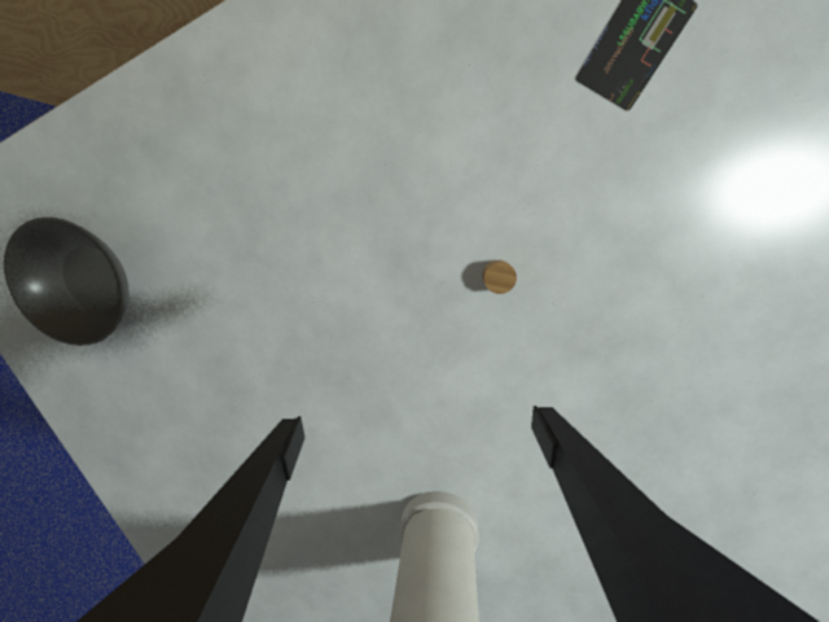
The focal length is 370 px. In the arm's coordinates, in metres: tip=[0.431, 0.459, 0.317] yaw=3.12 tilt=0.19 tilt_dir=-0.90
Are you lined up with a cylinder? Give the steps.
Cylinder: at (499, 276)
Spot straight below the gripper: (445, 269)
Offset right in the image ≈ 0.049 m
Offset up in the image ≈ -0.004 m
Image right, in the arm's axes = (cos(yaw), sin(yaw)) = (cos(3.12), sin(3.12)) = (-1.000, 0.022)
Image up, in the arm's axes = (-sin(yaw), cos(yaw)) = (-0.022, -1.000)
Move = offset right × image right + offset up × image up = 0.049 × (-1.000, 0.022) + (-0.004) × (-0.022, -1.000) = (-0.049, 0.005) m
New position = tip + move = (0.431, 0.459) + (-0.049, 0.005) = (0.382, 0.464) m
Distance to move = √((-0.049)² + 0.005²) = 0.049 m
Lined up (within 0.02 m)? 0.049 ≥ 0.02, so no
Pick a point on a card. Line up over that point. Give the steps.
Card: at (634, 48)
Spot straight below the gripper: (445, 269)
Offset right in the image ≈ 0.156 m
Offset up in the image ≈ 0.176 m
Image right, in the arm's axes = (cos(yaw), sin(yaw)) = (cos(3.12), sin(3.12)) = (-1.000, 0.022)
Image up, in the arm's axes = (-sin(yaw), cos(yaw)) = (-0.022, -1.000)
Move = offset right × image right + offset up × image up = 0.156 × (-1.000, 0.022) + 0.176 × (-0.022, -1.000) = (-0.160, -0.173) m
New position = tip + move = (0.431, 0.459) + (-0.160, -0.173) = (0.271, 0.286) m
Distance to move = √((-0.160)² + (-0.173)²) = 0.236 m
Already lined up (within 0.02 m)? 0.236 ≥ 0.02, so no
